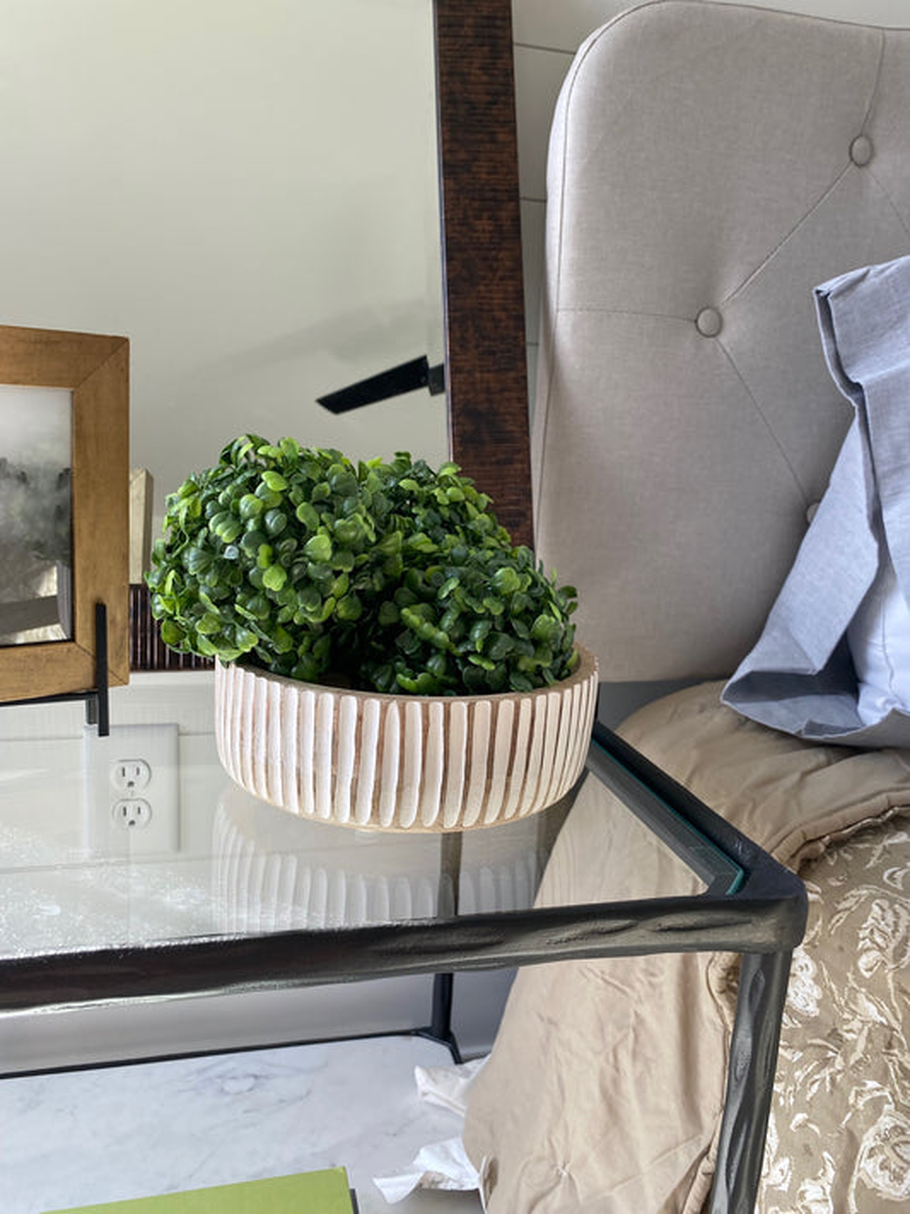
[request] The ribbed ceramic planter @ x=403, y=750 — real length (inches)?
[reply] roughly 10.2 in
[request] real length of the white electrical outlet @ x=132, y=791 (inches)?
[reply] roughly 4.1 in
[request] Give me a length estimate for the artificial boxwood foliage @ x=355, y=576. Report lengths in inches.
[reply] roughly 11.8 in
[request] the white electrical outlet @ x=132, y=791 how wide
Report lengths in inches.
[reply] roughly 2.9 in
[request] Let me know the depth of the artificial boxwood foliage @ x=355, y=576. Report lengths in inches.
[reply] roughly 45.6 in
